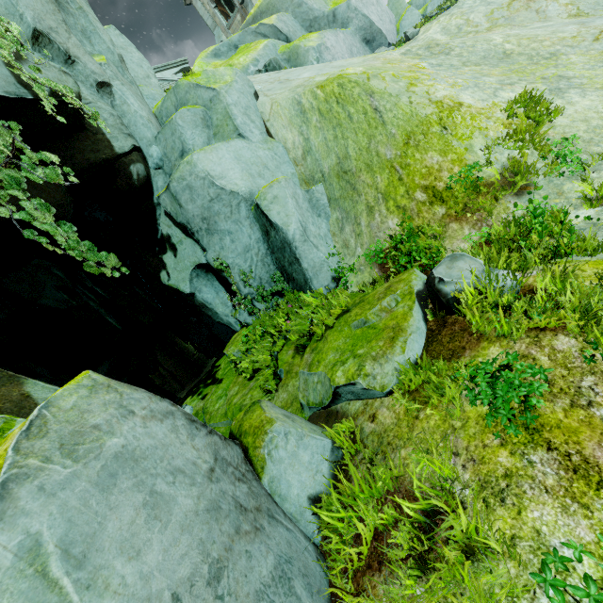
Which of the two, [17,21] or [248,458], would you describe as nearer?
[248,458]

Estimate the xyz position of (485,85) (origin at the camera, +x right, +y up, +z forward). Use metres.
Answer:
(3.99, 4.68, 6.52)

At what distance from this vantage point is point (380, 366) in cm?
365

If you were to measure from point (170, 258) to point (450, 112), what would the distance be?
25.8 ft

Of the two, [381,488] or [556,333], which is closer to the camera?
[381,488]

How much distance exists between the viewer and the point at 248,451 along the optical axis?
305cm

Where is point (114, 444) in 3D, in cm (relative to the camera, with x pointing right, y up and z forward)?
(-102, -78, 165)

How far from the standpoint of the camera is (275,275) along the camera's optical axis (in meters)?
8.19

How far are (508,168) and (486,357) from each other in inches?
173

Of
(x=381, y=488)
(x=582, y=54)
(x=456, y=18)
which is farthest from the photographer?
(x=456, y=18)

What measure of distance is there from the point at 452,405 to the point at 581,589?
142 cm

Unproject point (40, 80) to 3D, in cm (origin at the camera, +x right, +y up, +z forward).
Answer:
(-415, 352, 480)

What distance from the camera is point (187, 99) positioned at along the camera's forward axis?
25.7 ft

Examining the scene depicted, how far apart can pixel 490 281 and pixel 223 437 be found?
10.8 feet

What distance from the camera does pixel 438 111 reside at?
6.38 meters

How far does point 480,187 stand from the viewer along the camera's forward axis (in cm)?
576

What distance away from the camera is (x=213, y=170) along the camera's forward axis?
6992 mm

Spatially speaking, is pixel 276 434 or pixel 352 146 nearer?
pixel 276 434

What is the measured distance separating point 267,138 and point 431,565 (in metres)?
8.60

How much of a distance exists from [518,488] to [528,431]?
463mm

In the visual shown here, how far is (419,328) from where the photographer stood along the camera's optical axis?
395 cm

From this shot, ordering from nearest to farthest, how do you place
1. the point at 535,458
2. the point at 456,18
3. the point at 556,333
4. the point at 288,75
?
the point at 535,458 → the point at 556,333 → the point at 288,75 → the point at 456,18

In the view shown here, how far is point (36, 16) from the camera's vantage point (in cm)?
591
